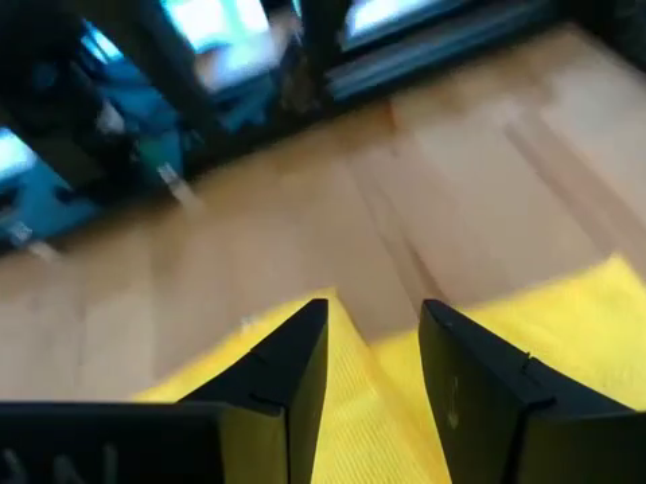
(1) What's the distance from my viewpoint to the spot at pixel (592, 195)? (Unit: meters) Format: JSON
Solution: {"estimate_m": 0.228}
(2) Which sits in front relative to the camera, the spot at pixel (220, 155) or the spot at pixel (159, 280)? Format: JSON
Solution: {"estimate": "spot at pixel (159, 280)"}
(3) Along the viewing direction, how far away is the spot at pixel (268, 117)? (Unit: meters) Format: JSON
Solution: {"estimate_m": 0.318}
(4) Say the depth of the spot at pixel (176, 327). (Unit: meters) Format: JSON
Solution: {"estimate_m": 0.253}
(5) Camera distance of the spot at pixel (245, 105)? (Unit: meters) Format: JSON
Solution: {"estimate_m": 0.321}
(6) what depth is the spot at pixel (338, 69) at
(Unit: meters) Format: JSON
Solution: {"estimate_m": 0.335}
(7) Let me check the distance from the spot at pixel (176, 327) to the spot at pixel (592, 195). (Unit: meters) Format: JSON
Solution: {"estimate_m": 0.242}
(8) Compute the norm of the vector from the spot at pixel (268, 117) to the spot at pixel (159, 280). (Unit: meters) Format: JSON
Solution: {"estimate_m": 0.137}
